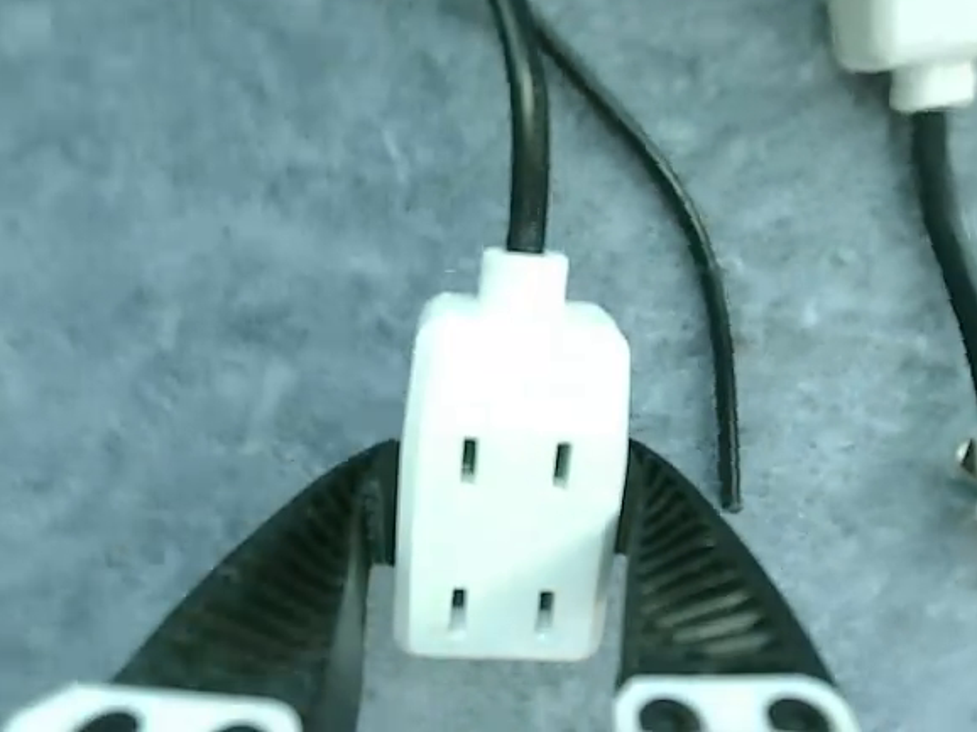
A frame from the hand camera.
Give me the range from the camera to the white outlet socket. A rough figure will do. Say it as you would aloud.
One hundred six millimetres.
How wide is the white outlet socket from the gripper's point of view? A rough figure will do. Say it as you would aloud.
Thirty-two millimetres.
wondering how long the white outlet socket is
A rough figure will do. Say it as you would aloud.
Fifty-eight millimetres.
